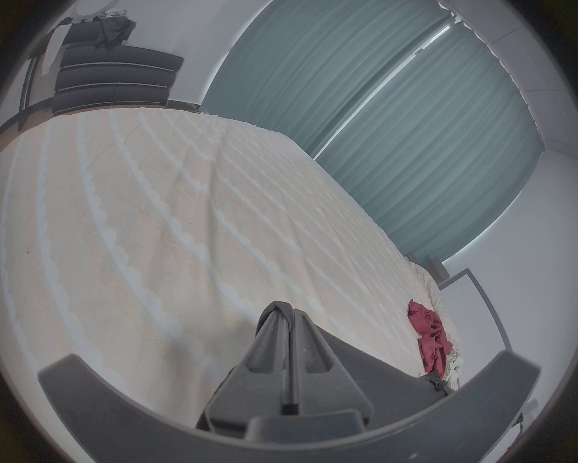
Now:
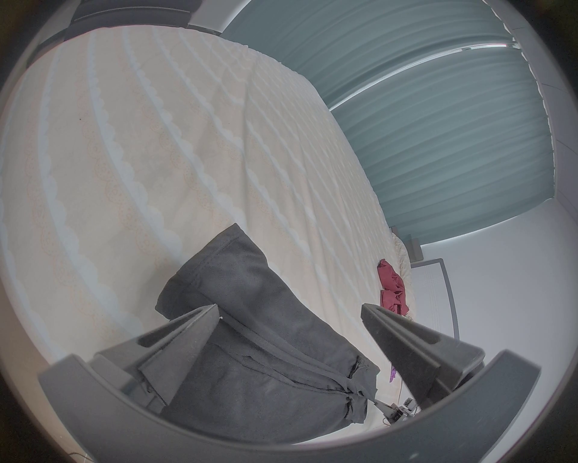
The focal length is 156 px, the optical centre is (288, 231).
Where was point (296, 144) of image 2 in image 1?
[283, 217]
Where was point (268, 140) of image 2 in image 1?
[247, 227]
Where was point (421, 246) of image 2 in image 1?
[442, 263]
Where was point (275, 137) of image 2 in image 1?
[254, 219]
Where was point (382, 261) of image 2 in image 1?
[411, 305]
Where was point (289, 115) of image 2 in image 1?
[271, 182]
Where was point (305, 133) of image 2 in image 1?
[292, 197]
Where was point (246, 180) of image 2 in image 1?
[219, 301]
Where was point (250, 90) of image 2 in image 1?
[219, 167]
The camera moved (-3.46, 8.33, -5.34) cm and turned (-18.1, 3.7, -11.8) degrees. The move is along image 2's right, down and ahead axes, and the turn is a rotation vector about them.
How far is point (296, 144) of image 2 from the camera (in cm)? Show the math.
Match in image 1: (283, 217)
Lens distortion: too large to triangulate
Depth by eye ≈ 37.1 cm
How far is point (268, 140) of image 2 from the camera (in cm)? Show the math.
Match in image 1: (247, 227)
Lens distortion: too large to triangulate
Depth by eye ≈ 28.8 cm
